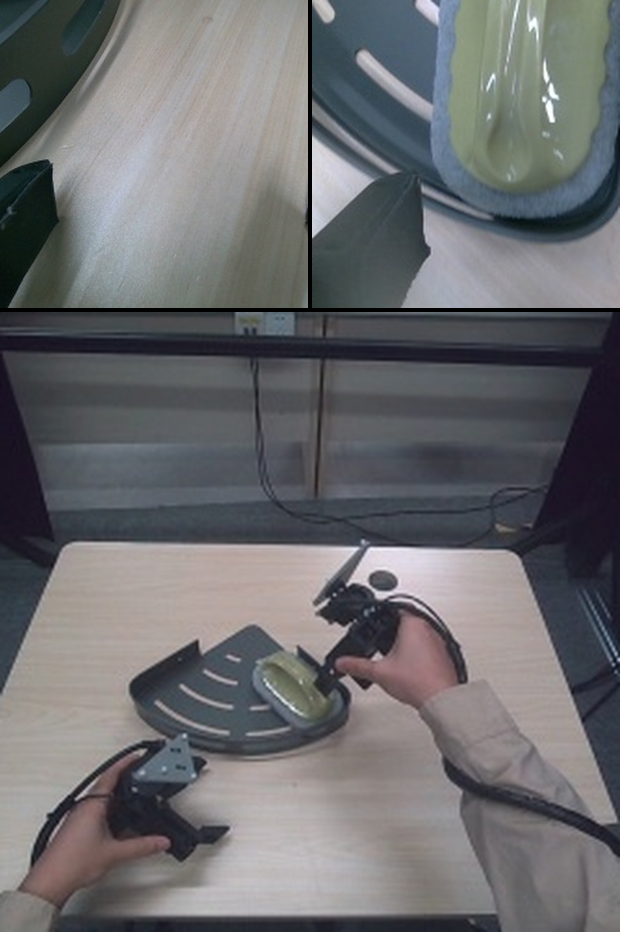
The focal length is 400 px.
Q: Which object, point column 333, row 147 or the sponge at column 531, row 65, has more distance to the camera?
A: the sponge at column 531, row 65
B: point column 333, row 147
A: B
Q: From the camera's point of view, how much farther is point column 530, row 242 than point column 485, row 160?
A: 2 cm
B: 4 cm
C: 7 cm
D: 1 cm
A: B
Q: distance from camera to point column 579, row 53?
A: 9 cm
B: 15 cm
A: B
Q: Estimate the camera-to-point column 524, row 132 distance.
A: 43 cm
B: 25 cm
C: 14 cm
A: C
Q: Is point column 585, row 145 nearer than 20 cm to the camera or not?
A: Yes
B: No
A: A
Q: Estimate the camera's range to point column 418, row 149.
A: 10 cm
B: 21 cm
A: B
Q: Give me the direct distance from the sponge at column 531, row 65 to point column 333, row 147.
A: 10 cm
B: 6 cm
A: A
